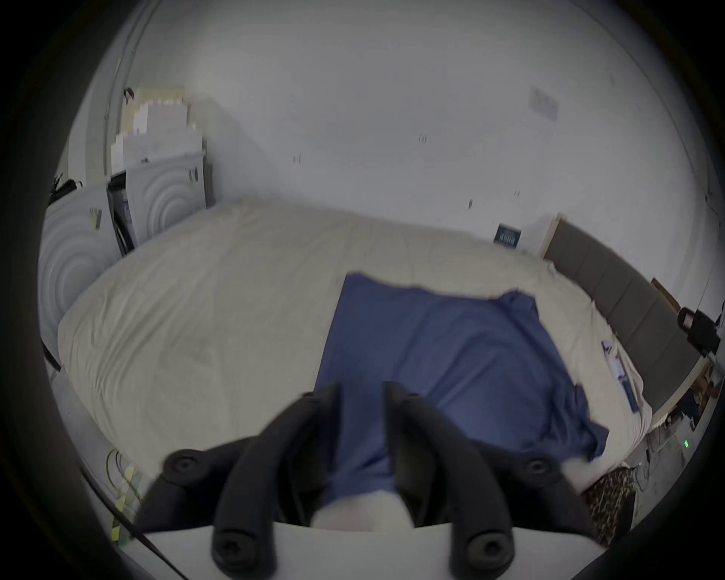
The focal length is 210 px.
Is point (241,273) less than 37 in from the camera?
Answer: Yes
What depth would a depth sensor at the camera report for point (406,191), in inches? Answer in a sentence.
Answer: The camera's distance to point (406,191) comes out to 40.9 in.
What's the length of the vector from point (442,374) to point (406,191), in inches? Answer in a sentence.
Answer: From point (442,374) to point (406,191) it is 38.4 in.
